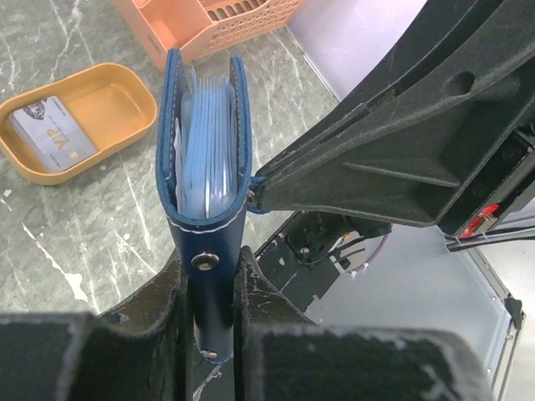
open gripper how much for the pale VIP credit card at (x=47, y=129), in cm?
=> Around 5.9 centimeters.
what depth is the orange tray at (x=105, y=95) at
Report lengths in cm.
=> Around 50.0 centimeters.
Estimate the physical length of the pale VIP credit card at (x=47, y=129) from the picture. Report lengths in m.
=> Around 0.086 meters.
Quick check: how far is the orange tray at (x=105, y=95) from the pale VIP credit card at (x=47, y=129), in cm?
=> Around 10.2 centimeters.
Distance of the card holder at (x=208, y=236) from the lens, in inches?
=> Around 3.4 inches.
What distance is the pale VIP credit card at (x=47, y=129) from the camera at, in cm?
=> Around 43.0 centimeters.
